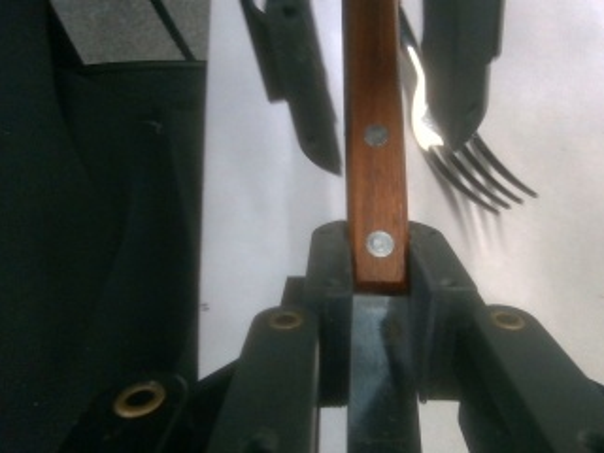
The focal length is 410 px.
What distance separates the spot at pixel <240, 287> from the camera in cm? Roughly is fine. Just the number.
15
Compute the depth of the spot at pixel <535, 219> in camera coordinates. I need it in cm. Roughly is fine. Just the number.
15
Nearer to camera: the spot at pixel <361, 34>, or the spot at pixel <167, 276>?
spot at pixel <361, 34>
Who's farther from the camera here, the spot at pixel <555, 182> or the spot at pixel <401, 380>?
spot at pixel <555, 182>
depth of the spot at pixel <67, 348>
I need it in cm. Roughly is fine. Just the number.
16
